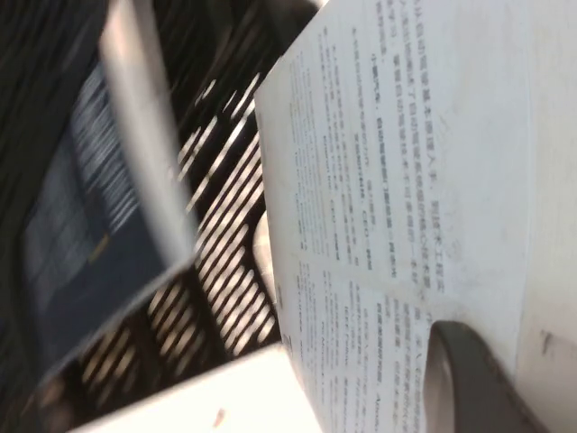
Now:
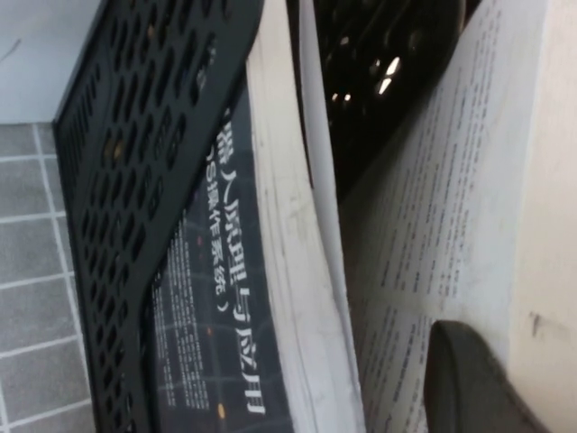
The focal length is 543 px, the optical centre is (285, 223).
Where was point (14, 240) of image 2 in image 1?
out of view
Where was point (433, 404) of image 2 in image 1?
on the gripper
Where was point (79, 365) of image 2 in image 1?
out of view
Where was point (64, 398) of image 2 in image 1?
out of view
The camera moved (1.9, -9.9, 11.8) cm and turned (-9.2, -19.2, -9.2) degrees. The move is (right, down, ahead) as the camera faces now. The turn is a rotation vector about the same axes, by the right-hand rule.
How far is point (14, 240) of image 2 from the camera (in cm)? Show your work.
Same point in image 1: out of view, so can't triangulate
Estimated depth: about 36.5 cm
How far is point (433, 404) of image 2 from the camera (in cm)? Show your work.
Same point in image 1: it moves with the camera, so can't triangulate
Estimated depth: about 10.6 cm
